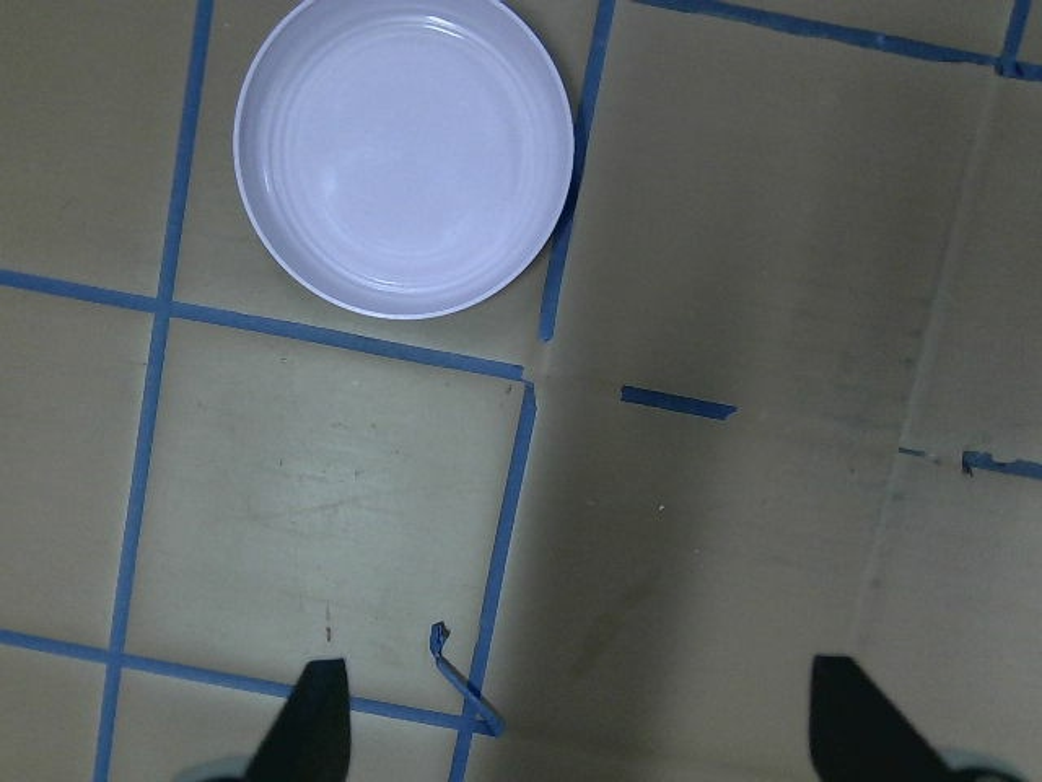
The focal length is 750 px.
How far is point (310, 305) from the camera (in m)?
0.480
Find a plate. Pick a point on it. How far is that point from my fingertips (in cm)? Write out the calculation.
Where the fingertips would meet: at (583, 664), depth ≈ 16.0 cm
Plate: at (402, 126), depth ≈ 46.0 cm
Forward = object depth - fingertip depth = 46.0 - 16.0 = 30.0 cm
Right of the fingertips ≈ -8.8 cm
Down from the fingertips ≈ -21.9 cm
Total distance = √(forward² + right² + down²) = √(30.0² + (-8.8)² + (-21.9)²) = 38.2 cm
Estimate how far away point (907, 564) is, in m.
0.495
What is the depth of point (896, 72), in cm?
45.9
